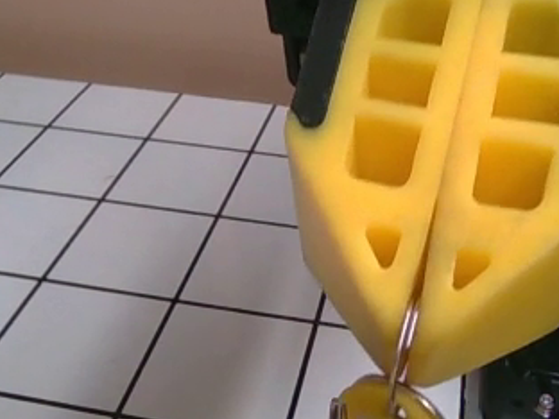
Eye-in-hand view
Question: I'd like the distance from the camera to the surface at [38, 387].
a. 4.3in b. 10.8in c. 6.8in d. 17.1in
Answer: d

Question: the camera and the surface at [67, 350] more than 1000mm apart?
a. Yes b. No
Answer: b

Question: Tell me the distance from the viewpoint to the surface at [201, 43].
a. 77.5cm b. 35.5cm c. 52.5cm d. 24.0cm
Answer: a

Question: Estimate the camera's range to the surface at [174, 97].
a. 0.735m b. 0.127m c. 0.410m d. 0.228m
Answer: a

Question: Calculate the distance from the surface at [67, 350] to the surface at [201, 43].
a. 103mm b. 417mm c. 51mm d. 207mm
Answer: b

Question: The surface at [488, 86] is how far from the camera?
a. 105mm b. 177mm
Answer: a

